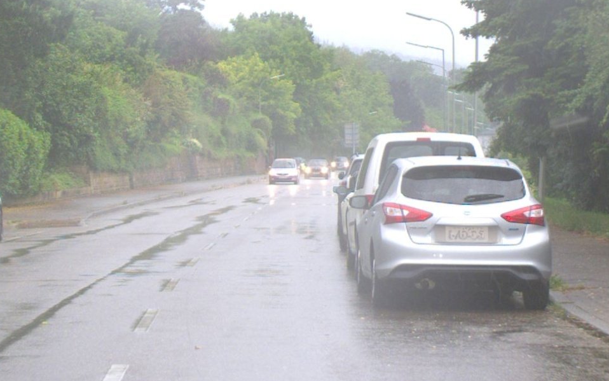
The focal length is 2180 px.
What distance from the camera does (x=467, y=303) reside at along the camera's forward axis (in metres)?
21.5

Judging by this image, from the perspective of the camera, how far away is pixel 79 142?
233 ft

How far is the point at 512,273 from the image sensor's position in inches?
832

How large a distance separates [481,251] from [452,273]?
461 mm

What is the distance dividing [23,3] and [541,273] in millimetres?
44588

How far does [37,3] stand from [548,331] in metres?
47.6

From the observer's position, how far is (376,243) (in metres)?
24.6

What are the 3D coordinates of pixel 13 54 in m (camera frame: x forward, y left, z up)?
(65.33, 8.78, 4.07)

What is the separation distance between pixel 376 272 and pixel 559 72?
14980mm

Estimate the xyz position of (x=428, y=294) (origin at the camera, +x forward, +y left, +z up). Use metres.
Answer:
(21.16, -1.20, -1.00)

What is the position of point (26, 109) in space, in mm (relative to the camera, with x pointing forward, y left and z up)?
(63872, 8196, 2373)

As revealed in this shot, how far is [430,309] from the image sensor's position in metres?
21.1

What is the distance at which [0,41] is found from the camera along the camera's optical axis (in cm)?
6527

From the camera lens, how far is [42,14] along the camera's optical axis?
217 feet

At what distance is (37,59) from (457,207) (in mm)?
47592

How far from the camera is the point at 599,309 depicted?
820 inches

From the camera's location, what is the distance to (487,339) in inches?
832

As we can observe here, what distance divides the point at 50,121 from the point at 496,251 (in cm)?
4773
